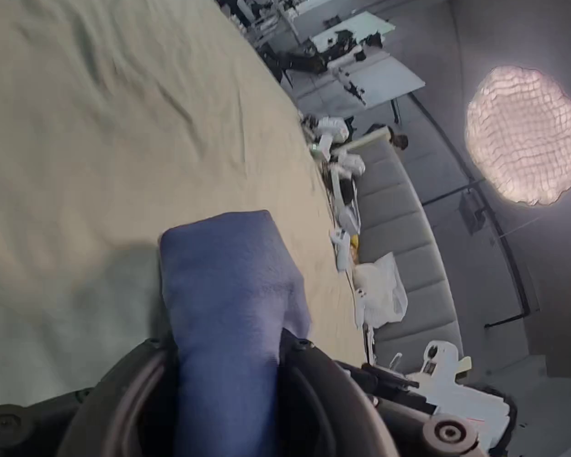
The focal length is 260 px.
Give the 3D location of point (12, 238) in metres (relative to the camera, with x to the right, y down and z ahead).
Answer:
(-0.126, 0.006, 0.074)

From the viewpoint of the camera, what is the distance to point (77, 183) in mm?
117

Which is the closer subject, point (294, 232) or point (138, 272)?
point (138, 272)

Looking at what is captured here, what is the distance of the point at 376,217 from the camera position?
113.7 cm

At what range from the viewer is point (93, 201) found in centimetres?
12.5

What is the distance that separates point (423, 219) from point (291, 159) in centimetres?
73.0

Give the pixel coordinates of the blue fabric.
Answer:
(229, 320)

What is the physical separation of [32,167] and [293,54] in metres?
2.944

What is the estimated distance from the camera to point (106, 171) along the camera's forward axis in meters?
0.139

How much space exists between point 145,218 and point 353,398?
164mm

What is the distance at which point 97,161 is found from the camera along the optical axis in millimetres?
134

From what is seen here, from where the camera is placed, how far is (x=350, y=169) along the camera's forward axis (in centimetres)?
118.1

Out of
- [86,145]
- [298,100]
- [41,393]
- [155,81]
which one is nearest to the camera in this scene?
[41,393]

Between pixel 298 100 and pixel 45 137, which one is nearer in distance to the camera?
pixel 45 137

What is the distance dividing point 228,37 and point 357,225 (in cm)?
75.7

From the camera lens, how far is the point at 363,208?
3.880 ft

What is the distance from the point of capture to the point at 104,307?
114 mm

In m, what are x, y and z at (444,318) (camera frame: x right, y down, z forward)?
(0.626, 0.340, 0.859)
